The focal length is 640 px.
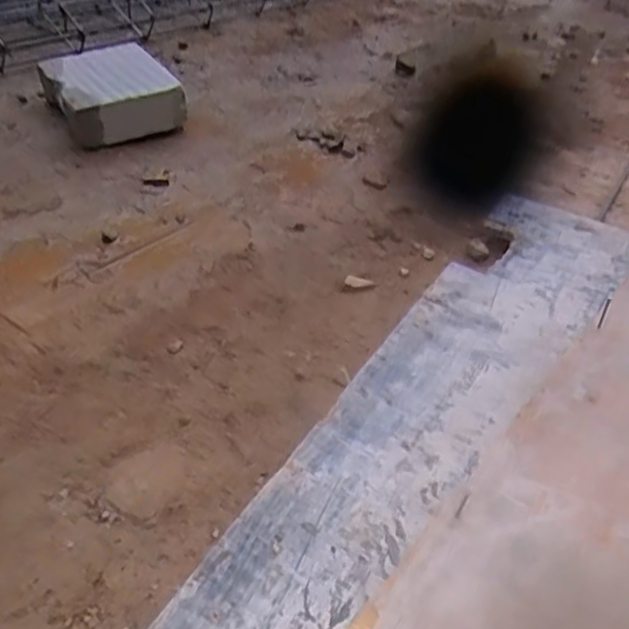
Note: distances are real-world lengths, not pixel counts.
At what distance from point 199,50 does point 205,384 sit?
110.2cm

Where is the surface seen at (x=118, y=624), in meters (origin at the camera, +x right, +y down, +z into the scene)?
(-0.150, 0.238, 0.495)

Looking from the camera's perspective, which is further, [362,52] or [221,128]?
[362,52]

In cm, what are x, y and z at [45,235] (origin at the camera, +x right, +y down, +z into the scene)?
(-37.9, -11.1, 90.5)

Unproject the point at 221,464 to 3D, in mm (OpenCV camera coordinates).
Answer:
(-88, 143, 612)

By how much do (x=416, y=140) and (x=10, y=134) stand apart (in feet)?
2.48

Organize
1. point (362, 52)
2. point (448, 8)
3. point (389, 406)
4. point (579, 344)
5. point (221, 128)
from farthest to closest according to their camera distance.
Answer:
point (448, 8)
point (362, 52)
point (221, 128)
point (579, 344)
point (389, 406)

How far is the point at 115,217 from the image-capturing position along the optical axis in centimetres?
94.3

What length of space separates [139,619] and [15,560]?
4.70 inches

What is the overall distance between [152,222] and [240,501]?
0.50 m

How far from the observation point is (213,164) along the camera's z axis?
1.11 m

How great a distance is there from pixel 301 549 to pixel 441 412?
8.04 inches

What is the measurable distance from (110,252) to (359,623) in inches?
23.90

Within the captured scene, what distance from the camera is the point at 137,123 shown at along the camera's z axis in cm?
112.6

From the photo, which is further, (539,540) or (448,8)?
(448,8)

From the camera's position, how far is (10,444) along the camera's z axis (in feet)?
2.04

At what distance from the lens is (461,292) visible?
0.79 m

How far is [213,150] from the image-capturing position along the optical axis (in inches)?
45.48

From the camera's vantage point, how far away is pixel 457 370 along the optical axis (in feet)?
2.26

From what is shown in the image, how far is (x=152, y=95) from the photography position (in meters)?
1.12

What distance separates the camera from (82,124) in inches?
43.24

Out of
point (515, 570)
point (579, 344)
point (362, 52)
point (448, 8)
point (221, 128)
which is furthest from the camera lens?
point (448, 8)

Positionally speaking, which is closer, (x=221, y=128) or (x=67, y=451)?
(x=67, y=451)
